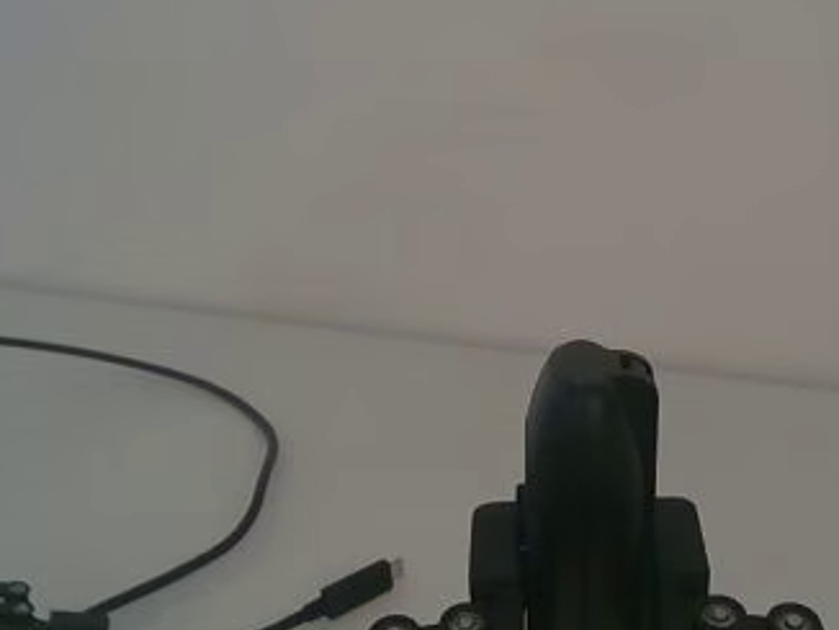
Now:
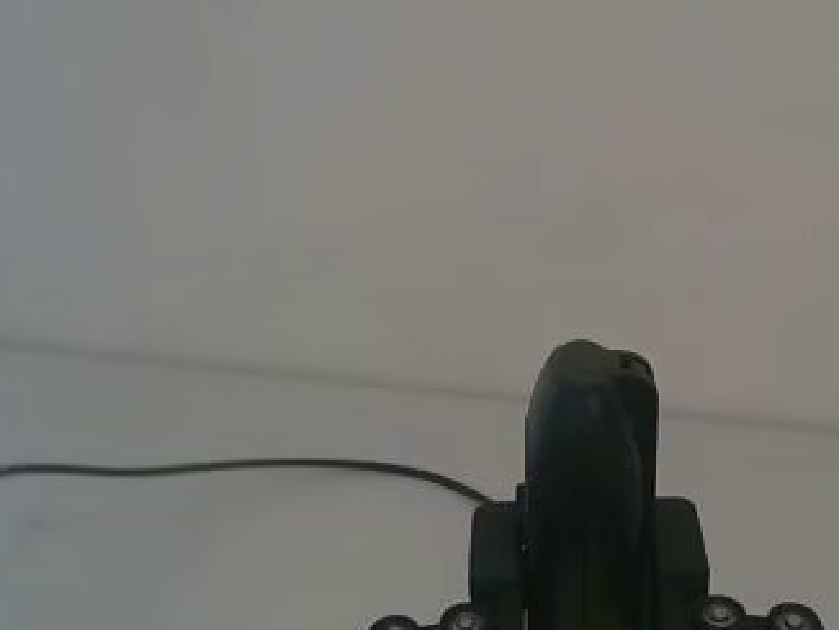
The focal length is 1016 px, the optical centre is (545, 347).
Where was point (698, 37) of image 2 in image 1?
out of view
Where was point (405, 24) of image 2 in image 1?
out of view
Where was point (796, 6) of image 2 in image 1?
out of view
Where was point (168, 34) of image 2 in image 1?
out of view
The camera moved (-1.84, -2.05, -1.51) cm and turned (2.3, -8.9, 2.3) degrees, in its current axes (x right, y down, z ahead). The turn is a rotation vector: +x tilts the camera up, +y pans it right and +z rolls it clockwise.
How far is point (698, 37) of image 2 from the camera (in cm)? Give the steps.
In image 1: out of view, so can't triangulate
Depth ~ 53.7 cm
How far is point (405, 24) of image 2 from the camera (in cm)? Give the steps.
In image 1: out of view, so can't triangulate
Depth ~ 58.9 cm
